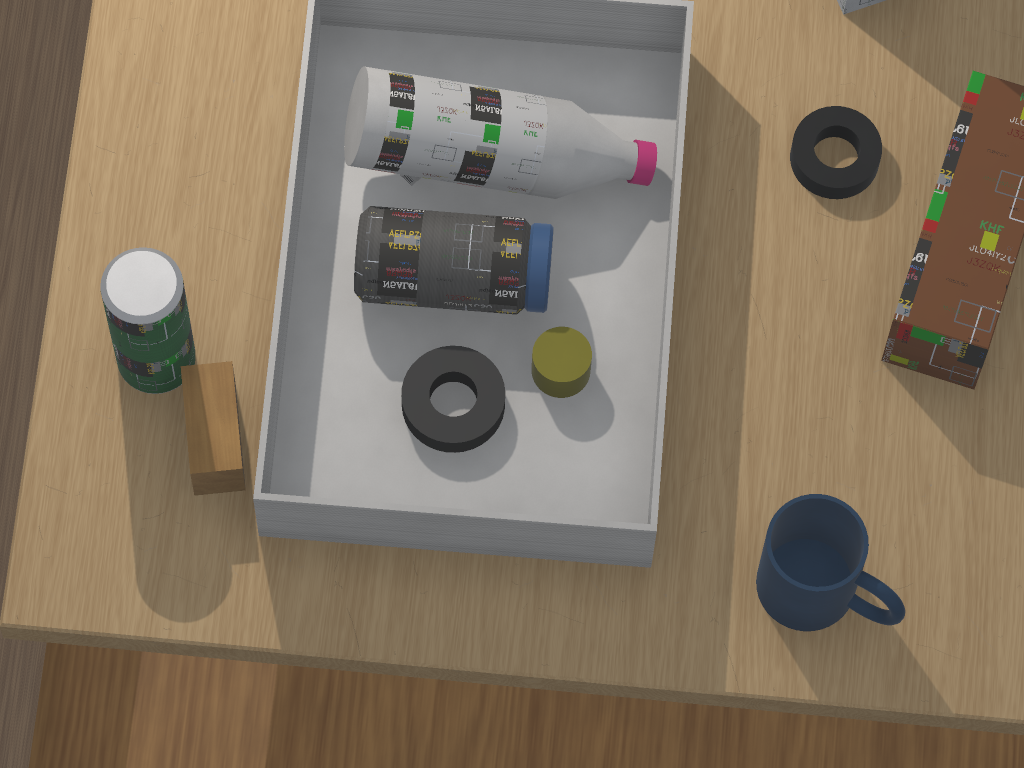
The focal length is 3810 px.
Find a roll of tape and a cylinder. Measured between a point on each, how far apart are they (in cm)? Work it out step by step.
Roll of tape: at (446, 371), depth ≈ 254.1 cm
Cylinder: at (561, 362), depth ≈ 253.3 cm
Gap across the image ≈ 7.7 cm
Depth gap = 254.1 - 253.3 = 0.8 cm
Total distance = sqrt(gap across the image^2 + depth gap^2) = sqrt(7.7^2 + 0.8^2) = 7.7 cm
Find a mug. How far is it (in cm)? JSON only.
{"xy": [819, 567], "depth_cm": 251.4}
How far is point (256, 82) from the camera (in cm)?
263.9
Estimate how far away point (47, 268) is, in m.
3.189
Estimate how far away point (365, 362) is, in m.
2.563
